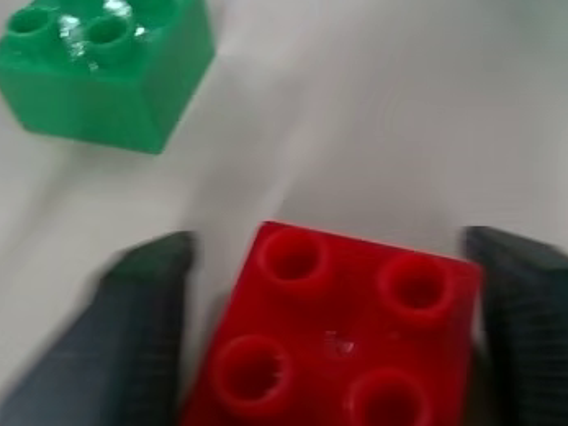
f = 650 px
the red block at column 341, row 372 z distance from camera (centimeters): 8.0
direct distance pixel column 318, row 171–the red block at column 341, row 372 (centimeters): 5.1
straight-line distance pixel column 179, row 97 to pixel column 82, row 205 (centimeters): 2.9
